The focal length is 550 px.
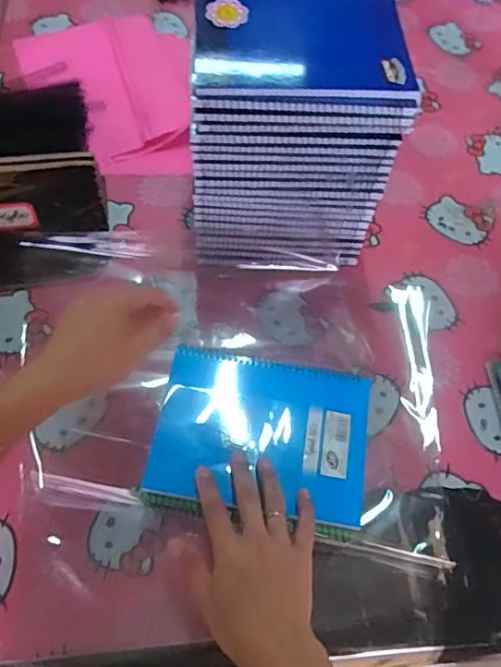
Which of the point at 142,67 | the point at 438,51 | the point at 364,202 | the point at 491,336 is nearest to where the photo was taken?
the point at 364,202

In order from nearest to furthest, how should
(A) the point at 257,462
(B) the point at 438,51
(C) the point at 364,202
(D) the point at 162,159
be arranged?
(A) the point at 257,462
(C) the point at 364,202
(D) the point at 162,159
(B) the point at 438,51

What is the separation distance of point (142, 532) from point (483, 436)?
377mm

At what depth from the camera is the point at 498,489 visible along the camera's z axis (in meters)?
0.574

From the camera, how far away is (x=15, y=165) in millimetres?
579

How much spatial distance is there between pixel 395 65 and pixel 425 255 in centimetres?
26.8

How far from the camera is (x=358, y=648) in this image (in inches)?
19.59

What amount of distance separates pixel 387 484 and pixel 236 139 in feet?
1.236

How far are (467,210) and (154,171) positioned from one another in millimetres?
428

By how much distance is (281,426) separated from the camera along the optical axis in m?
0.522

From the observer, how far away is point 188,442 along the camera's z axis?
1.644 ft

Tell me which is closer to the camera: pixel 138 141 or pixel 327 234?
pixel 327 234

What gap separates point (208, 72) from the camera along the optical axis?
0.473 metres

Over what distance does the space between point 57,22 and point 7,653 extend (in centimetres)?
89.4

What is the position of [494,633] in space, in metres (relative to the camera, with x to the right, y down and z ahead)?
(0.227, 0.279, 0.508)

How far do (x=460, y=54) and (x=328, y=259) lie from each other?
512mm

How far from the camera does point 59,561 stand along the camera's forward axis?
509mm

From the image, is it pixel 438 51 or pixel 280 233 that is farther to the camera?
pixel 438 51

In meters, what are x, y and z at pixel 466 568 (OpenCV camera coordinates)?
(0.210, 0.229, 0.533)

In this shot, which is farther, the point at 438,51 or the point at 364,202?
the point at 438,51

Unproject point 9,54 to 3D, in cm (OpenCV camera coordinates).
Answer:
(-36.4, -42.3, 82.2)

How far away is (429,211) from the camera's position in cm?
74.6

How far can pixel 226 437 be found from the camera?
0.509 metres
